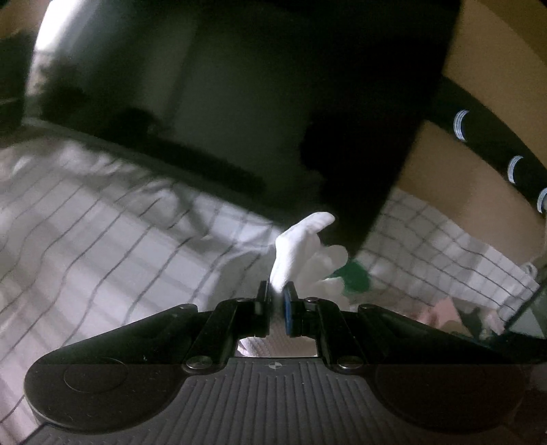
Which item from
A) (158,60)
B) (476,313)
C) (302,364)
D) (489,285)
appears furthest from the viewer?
(489,285)

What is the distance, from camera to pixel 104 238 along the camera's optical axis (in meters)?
0.26

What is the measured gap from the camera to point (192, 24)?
9.29 inches

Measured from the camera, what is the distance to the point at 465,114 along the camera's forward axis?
1.014ft

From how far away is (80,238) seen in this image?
249mm

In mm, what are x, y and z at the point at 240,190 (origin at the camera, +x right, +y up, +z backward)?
(-45, 49, -328)

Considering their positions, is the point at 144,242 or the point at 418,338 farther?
the point at 144,242

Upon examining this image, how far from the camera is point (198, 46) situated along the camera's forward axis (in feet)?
0.82

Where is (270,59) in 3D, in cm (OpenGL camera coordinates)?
(-0.5, 19.4, -24.8)

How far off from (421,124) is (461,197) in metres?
0.24

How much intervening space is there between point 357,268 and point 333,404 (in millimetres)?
297

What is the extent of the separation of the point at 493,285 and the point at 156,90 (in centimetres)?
75.7

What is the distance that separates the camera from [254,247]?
380 mm

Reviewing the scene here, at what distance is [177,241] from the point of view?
296mm

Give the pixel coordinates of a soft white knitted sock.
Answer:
(301, 246)

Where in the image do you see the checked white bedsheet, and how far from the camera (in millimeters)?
[103, 233], 265 millimeters

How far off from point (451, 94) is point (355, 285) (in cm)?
34.5

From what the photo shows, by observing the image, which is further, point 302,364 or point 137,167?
point 137,167

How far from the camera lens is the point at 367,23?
20.9 cm
